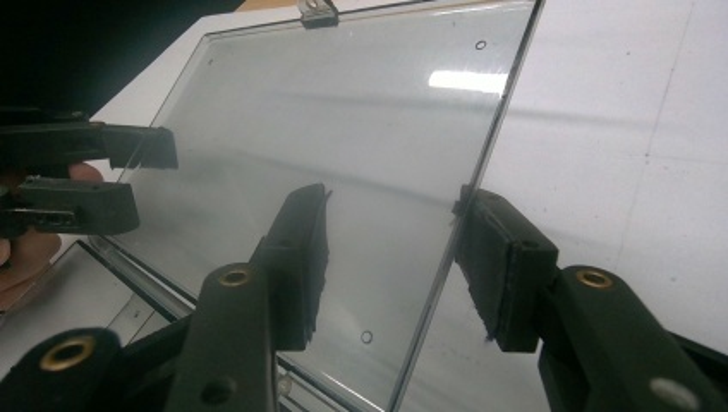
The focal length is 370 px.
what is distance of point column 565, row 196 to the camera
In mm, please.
around 146 millimetres
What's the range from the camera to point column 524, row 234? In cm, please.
around 7.6 centimetres
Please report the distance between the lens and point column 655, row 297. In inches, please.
around 4.5 inches
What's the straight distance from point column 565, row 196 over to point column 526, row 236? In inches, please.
around 3.4 inches
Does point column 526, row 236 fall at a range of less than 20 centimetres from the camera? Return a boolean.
true
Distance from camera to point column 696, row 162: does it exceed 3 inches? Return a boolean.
true
